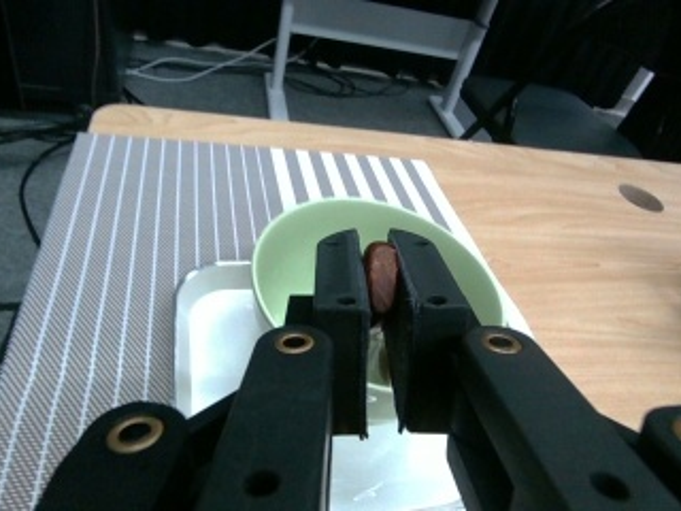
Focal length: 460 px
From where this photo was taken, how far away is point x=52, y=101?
About 128.8 cm
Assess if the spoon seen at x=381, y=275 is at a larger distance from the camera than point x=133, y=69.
No
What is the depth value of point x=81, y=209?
About 29.4 cm
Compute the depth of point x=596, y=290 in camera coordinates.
About 36.5 cm
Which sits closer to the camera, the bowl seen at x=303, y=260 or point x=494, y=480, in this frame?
Point x=494, y=480
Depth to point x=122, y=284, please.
About 26.0 cm
